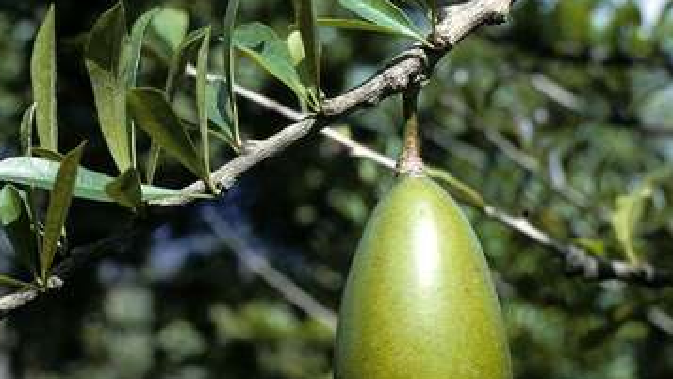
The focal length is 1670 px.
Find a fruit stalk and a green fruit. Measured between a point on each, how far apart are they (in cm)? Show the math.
Fruit stalk: at (410, 140), depth: about 49.9 cm
Green fruit: at (421, 355), depth: about 45.5 cm
Difference across the image: about 6.0 cm
Depth difference = 49.9 - 45.5 = 4.4 cm
Distance = sqrt(difference across the image^2 + depth difference^2) = sqrt(6.0^2 + 4.4^2) = 7.4 cm
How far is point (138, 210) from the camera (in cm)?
46.4
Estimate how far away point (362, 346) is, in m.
0.46
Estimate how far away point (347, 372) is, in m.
0.47
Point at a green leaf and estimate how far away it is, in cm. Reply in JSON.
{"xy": [232, 14], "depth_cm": 45.7}
